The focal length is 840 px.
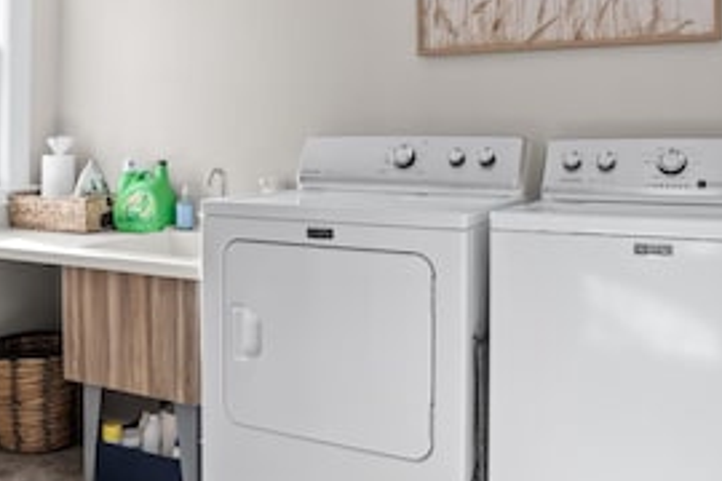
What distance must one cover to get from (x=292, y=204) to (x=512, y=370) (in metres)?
0.69

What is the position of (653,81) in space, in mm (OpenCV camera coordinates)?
(864, -482, 2585)

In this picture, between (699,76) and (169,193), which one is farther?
(169,193)

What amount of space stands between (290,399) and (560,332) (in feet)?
2.34

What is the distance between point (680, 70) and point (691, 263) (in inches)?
36.6

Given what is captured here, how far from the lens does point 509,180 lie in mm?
2552

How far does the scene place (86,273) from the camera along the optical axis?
9.15ft

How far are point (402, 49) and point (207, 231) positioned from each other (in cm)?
102

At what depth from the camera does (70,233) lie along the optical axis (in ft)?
10.5

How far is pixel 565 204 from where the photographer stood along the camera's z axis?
2.34 m

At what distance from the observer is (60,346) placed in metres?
3.43

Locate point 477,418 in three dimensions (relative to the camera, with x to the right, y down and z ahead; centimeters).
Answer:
(27, 42, 212)

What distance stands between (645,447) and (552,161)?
0.92 meters

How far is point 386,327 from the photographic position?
6.89ft

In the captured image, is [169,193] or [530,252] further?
[169,193]

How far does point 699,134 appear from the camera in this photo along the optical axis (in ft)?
8.32

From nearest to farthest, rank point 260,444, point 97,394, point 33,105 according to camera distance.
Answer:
point 260,444, point 97,394, point 33,105

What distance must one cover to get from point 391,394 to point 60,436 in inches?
70.2

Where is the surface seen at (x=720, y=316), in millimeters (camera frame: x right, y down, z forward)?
(725, 147, 1830)

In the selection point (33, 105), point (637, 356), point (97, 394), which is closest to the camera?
point (637, 356)

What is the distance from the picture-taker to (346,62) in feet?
9.81

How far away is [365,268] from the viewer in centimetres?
211

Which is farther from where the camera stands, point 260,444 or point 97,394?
point 97,394
